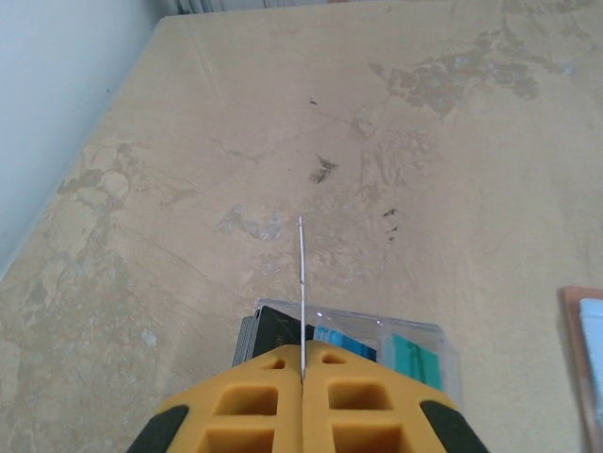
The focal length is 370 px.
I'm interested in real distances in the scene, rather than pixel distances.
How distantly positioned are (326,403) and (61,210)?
14.80 inches

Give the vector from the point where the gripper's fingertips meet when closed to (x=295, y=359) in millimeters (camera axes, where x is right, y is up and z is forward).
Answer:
(-1, 4, -13)

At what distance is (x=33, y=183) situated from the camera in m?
0.405

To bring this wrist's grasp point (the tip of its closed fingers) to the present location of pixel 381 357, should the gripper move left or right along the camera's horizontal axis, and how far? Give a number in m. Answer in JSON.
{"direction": "right", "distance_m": 0.044}

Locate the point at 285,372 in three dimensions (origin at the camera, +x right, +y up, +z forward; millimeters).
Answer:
(-2, -30, 75)

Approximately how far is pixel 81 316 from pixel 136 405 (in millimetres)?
89

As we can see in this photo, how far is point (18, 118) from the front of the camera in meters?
0.388

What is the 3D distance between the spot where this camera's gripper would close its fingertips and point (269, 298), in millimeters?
180

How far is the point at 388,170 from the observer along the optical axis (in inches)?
12.89

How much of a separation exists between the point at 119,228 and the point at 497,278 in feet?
1.029

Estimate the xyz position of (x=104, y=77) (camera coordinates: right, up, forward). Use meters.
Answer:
(-0.273, 0.206, 0.512)

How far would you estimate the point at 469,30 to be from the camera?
434 millimetres

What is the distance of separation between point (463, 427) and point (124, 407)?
25.0cm

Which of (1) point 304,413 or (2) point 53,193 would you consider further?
(2) point 53,193

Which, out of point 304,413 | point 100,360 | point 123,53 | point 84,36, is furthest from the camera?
point 123,53

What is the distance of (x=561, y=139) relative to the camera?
1.054 feet

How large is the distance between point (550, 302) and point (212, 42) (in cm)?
48.5

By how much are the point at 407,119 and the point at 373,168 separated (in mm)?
73

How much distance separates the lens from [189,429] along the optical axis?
0.186 feet

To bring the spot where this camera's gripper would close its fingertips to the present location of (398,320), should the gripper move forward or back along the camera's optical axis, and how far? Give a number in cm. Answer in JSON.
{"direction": "forward", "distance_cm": 15.6}

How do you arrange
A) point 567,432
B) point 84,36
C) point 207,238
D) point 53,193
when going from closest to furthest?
1. point 567,432
2. point 207,238
3. point 53,193
4. point 84,36

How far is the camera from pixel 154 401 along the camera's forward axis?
0.242 meters

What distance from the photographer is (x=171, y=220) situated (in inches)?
12.92

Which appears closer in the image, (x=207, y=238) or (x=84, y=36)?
(x=207, y=238)

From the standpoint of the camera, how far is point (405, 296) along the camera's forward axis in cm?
26.0

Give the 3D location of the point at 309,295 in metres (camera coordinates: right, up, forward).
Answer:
(0.009, -0.053, 0.270)

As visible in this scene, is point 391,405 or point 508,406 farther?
point 508,406
